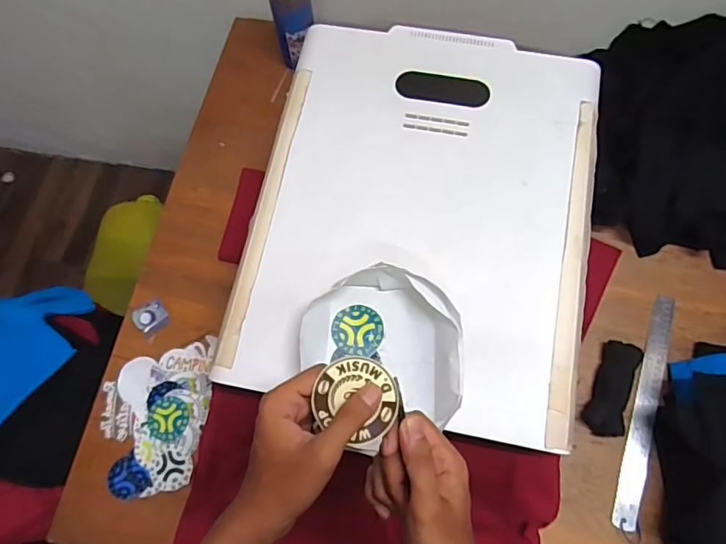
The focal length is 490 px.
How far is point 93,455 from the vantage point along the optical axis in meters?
0.671

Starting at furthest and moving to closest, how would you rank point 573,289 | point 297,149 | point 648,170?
point 648,170 → point 297,149 → point 573,289

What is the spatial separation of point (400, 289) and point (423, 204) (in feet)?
0.385

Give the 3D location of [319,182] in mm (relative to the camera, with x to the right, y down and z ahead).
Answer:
(-54, -111, 613)

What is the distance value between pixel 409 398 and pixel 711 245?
534 mm

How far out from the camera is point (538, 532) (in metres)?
0.617

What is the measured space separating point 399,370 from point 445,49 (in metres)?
0.437

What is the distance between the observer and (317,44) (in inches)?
26.78

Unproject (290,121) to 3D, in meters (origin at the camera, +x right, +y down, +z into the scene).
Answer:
(-0.094, -0.197, 0.646)

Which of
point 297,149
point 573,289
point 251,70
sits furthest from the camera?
point 251,70

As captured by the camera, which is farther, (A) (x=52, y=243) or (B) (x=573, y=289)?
(A) (x=52, y=243)

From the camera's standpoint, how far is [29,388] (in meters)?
0.853

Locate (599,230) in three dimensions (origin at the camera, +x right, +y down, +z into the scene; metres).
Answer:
(0.362, -0.064, 0.758)

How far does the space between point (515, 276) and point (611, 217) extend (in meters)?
0.258

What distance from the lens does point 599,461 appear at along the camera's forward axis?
0.664m

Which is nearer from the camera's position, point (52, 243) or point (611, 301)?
point (611, 301)

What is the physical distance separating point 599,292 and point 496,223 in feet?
0.821

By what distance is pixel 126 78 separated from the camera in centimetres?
167.6

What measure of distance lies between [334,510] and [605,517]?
0.352 meters

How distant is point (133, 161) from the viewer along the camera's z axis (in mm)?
1756

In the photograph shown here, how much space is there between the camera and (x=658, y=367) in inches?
27.11

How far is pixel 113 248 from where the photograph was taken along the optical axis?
143.3 centimetres

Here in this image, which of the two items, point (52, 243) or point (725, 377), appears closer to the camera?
point (725, 377)
